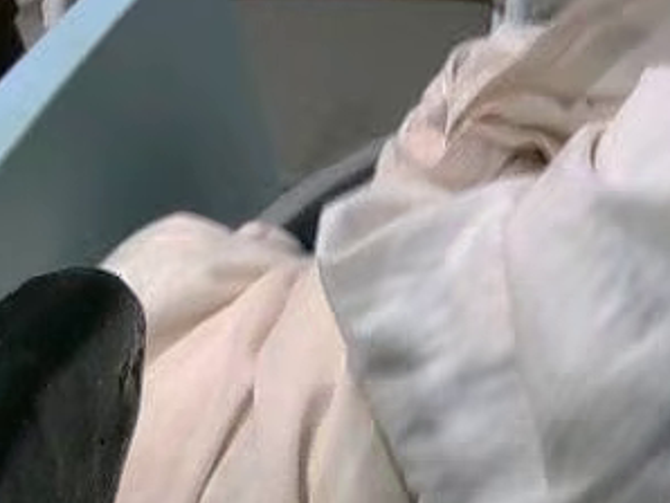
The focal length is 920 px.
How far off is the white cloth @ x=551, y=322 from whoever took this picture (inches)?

6.6 in

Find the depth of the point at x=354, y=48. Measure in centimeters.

80.2 cm

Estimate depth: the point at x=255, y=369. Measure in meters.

0.223 m

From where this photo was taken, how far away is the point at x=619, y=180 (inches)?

6.8 in

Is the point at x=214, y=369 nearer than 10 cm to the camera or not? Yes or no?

No

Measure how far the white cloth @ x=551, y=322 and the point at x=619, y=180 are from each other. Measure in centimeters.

3.1 cm

